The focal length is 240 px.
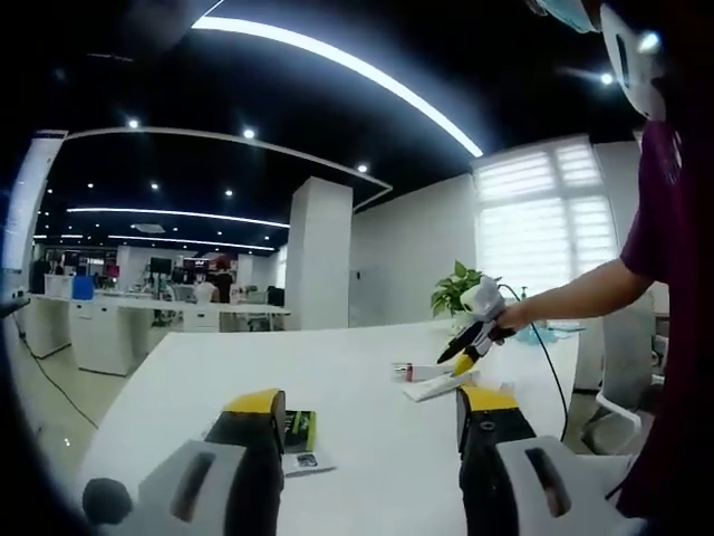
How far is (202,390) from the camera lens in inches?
13.43

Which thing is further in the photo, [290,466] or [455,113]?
[455,113]

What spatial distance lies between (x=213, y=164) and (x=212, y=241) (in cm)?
329.4

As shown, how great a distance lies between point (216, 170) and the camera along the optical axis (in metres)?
2.79

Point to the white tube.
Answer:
(435, 385)

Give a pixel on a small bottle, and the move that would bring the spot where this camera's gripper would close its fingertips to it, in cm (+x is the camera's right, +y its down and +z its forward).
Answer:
(404, 370), offset (8.9, 15.1, 39.3)

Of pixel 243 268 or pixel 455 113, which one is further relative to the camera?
pixel 243 268

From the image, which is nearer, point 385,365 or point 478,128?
point 385,365

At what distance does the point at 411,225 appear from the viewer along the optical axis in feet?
11.08

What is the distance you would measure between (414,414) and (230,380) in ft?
1.27

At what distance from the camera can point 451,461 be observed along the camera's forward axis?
0.681 ft

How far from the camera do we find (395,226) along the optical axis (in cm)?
363.2

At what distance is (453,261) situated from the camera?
2.79 m

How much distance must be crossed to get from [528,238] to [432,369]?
236.8cm

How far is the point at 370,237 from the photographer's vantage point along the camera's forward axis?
159.68 inches

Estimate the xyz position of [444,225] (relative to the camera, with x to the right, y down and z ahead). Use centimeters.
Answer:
(102.0, -76.7, 293.8)

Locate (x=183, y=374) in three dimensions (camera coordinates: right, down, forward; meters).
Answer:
(-0.415, 0.206, 0.384)

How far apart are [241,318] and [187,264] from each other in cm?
177.0

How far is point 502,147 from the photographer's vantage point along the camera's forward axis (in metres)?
2.30

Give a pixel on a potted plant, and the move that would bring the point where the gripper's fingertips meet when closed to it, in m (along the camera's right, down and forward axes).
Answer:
[452, 293], offset (0.444, 0.001, 1.046)

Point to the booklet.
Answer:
(292,429)
